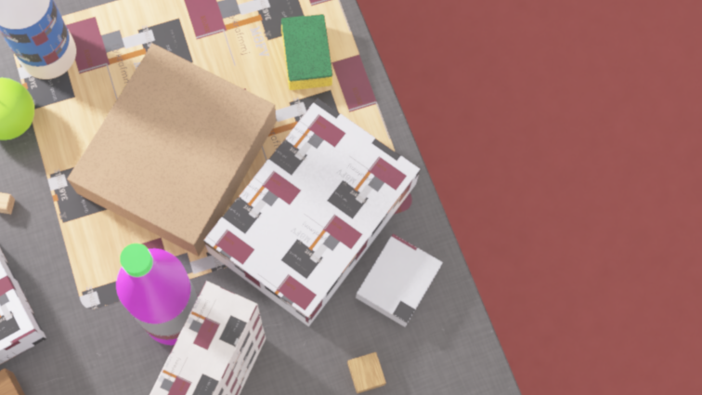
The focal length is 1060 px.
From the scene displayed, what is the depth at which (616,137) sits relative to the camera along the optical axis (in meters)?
2.23

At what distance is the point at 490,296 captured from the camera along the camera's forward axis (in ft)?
6.95

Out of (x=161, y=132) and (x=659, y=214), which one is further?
(x=659, y=214)

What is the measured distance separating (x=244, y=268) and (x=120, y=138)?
229mm

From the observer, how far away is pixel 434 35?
7.470ft

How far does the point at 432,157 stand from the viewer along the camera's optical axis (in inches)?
86.51

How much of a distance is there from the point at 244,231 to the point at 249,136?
0.12 meters

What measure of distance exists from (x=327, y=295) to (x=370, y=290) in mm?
58

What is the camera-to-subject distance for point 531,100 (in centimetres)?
224.2

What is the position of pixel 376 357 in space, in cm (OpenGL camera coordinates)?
(3.1, -19.4, -129.1)

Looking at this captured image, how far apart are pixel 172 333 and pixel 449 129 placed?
1110 millimetres

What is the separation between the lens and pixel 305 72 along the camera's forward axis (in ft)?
4.52

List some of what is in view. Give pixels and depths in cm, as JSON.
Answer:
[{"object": "block", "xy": [3, 203], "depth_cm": 132.8}, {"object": "box", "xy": [398, 280], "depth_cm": 131.2}]

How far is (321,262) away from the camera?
127.8 cm

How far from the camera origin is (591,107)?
7.358 ft

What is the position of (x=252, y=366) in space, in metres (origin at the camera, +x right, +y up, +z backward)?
(-0.121, -0.207, -1.299)
